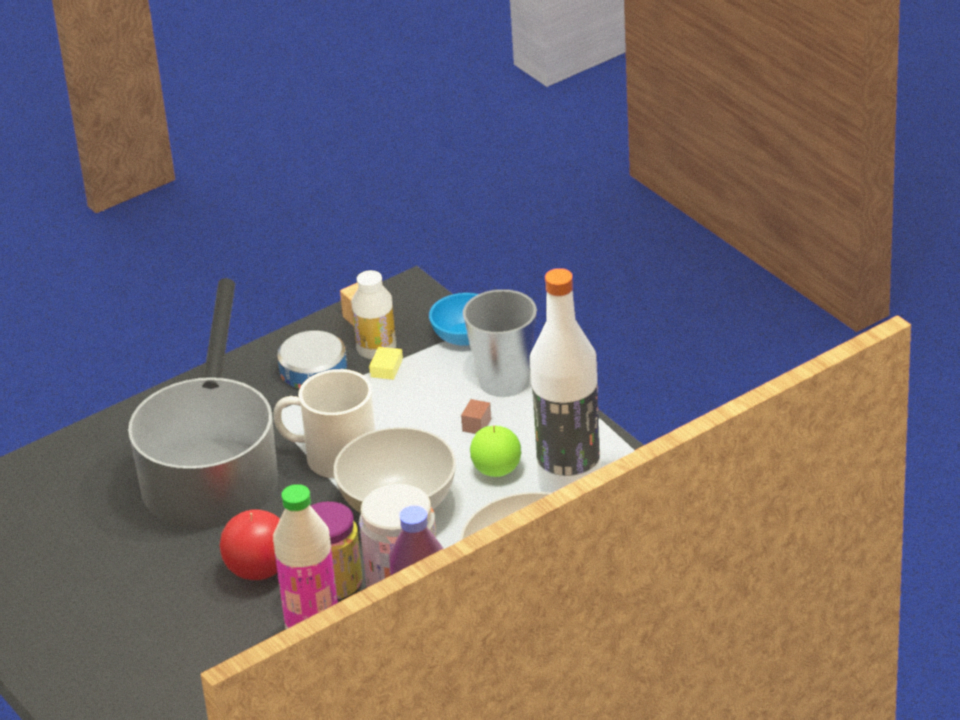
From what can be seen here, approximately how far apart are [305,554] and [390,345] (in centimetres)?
55.0

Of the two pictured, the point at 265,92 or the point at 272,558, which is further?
the point at 265,92

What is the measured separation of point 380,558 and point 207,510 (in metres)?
0.273

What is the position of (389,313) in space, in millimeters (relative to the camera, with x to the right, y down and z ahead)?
(-114, -58, 3595)

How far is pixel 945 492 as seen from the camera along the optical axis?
467.5cm

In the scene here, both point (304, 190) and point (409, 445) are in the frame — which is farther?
point (304, 190)

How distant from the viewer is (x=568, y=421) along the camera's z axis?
330.3cm

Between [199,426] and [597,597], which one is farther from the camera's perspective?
[199,426]

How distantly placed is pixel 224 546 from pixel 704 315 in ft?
6.475

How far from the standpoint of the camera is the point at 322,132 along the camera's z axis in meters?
5.648

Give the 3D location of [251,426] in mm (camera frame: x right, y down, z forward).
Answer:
(-277, 81, 3472)

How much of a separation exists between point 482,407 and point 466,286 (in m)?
1.733

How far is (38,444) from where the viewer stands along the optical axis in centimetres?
352.6

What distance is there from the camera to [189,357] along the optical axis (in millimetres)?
5089

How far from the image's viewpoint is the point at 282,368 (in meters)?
3.578

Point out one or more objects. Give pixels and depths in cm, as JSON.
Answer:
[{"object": "bottle", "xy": [564, 392], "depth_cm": 327.7}]

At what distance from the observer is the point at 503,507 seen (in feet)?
10.908

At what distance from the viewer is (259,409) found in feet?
11.283
